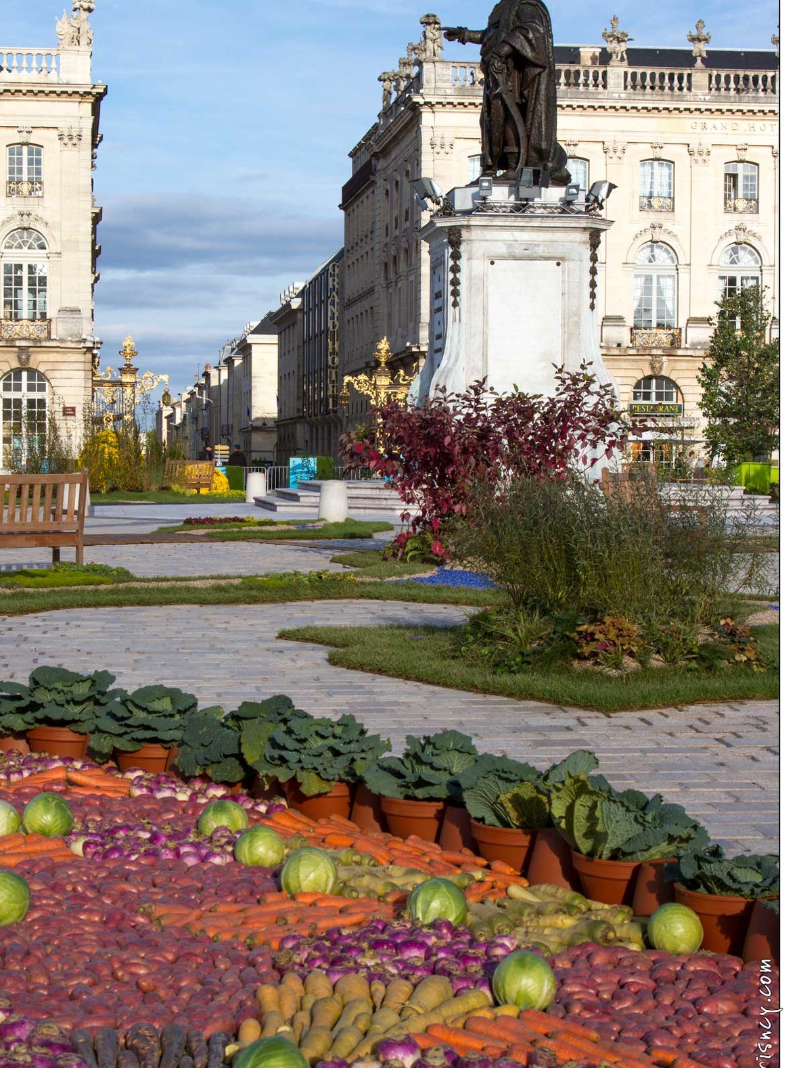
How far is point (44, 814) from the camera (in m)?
4.320
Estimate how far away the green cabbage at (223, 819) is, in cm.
441.0
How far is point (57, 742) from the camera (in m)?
5.500
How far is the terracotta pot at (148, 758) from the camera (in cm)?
529.3
